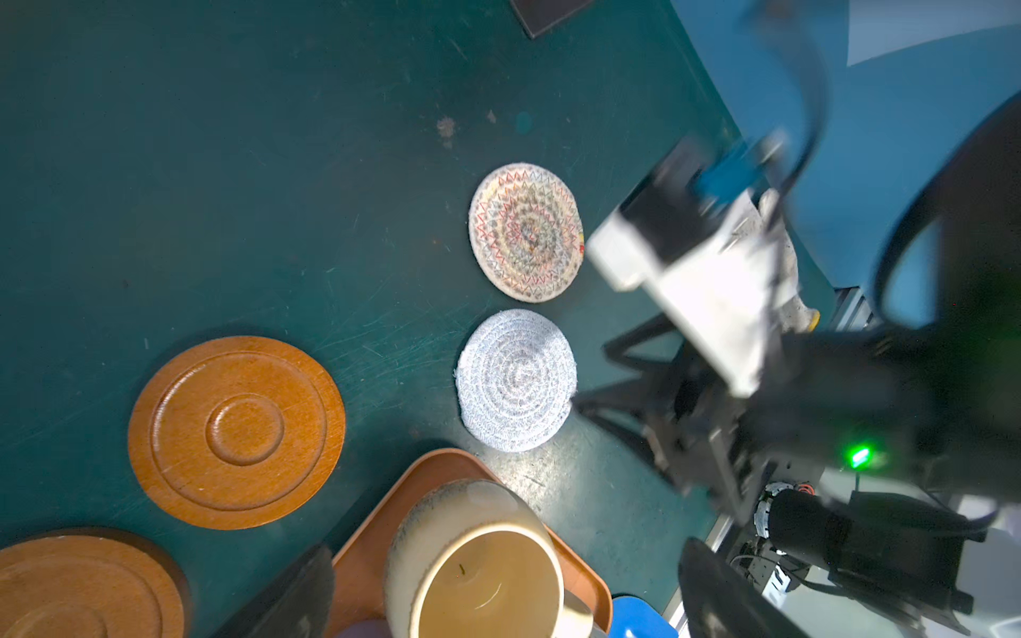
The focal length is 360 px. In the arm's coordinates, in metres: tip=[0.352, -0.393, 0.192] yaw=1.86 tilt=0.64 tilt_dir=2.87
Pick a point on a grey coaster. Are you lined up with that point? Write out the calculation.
Grey coaster: pixel (517, 379)
Where the gripper would land if lowered vertically: (416, 421)
Offset right in the image ≈ 0.080 m
Offset up in the image ≈ 0.025 m
Image right, in the arm's axes = (cos(yaw), sin(yaw)) = (cos(1.86), sin(1.86)) = (-0.285, 0.958)
Image up, in the arm's axes = (-sin(yaw), cos(yaw)) = (-0.958, -0.285)
Move = offset right × image right + offset up × image up = 0.080 × (-0.285, 0.958) + 0.025 × (-0.958, -0.285) = (-0.047, 0.070) m
Target = tip + move = (0.352, -0.393) + (-0.047, 0.070) = (0.305, -0.323) m
Length of the move = √((-0.047)² + 0.070²) = 0.084 m
Lined up (within 0.02 m)? 0.084 ≥ 0.02, so no
